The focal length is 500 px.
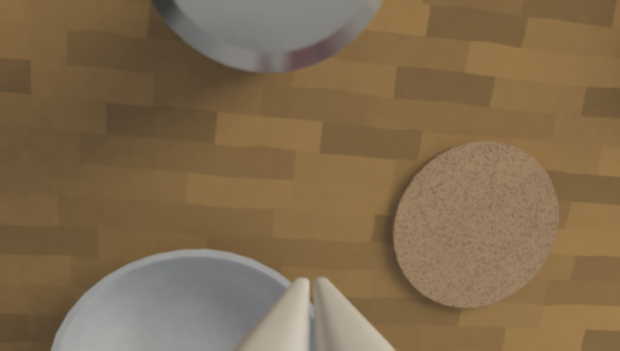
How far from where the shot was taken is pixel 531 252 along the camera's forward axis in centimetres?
26.6

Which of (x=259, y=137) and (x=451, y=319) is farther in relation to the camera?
(x=451, y=319)

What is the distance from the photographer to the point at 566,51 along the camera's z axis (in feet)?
0.815

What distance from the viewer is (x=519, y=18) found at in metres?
0.241

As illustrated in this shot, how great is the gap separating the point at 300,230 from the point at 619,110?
0.583 feet

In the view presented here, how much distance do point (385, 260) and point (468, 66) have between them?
0.347 feet

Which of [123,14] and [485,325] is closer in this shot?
[123,14]

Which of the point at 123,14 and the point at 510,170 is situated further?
the point at 510,170

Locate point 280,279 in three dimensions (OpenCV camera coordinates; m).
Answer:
(-0.013, 0.046, 0.218)

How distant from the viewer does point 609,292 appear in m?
0.283

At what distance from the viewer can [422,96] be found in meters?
0.243

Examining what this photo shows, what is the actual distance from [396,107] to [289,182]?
0.064m

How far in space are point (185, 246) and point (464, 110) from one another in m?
0.153

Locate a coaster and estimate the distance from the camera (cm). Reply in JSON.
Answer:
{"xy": [474, 224], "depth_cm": 25.8}

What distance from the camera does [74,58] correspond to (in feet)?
0.715

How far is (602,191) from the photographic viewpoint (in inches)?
10.57

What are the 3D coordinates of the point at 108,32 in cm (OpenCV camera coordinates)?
(-8.8, -6.2, 21.8)

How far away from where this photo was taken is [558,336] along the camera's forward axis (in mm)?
285
